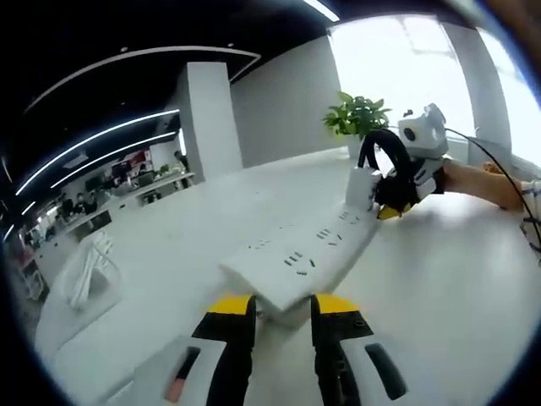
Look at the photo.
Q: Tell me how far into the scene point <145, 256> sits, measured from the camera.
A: about 22.8 cm
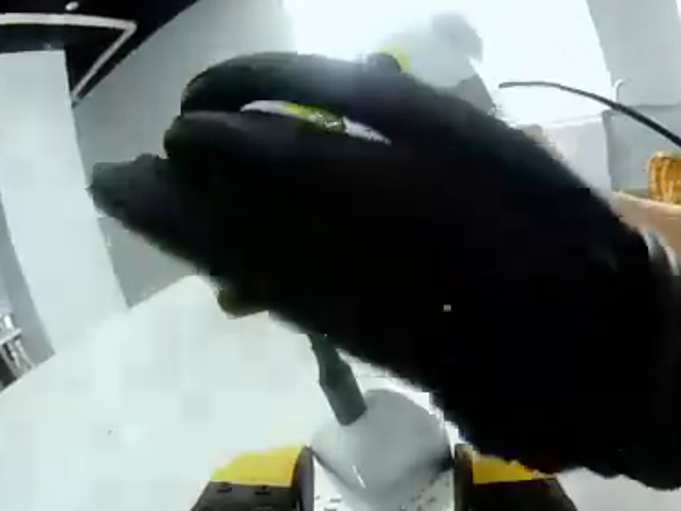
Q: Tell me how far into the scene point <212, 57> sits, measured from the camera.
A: about 241.2 cm
